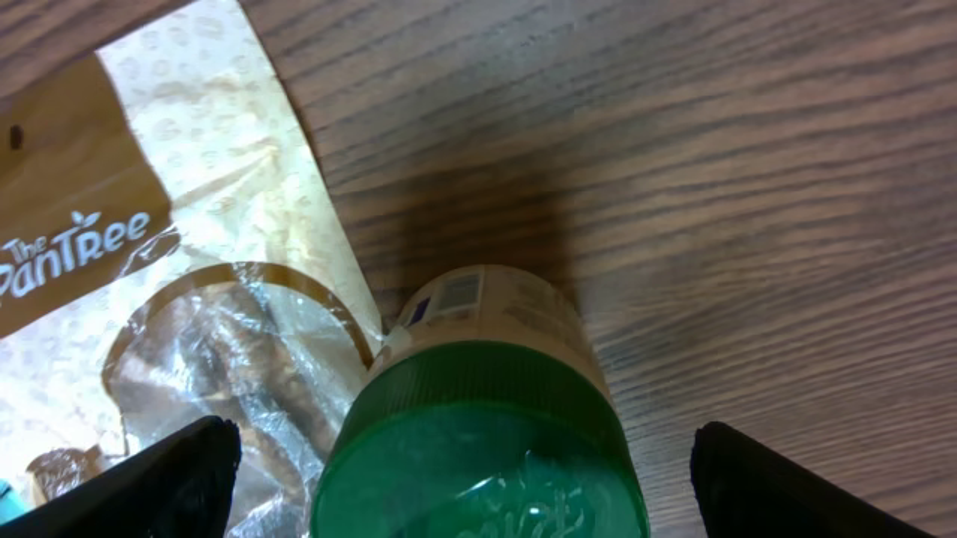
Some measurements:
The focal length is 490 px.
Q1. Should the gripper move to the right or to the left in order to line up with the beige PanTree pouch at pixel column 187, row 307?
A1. Left

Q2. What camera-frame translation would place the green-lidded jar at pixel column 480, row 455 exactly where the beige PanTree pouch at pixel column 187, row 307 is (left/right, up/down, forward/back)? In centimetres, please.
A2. Left by 9 centimeters / up by 2 centimeters / forward by 7 centimeters

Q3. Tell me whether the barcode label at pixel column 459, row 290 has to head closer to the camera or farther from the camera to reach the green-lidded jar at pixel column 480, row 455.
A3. Closer

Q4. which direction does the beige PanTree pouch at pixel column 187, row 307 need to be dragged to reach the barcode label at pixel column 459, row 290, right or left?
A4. Right

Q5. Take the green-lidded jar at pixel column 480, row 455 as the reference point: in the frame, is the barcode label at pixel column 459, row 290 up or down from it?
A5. Up

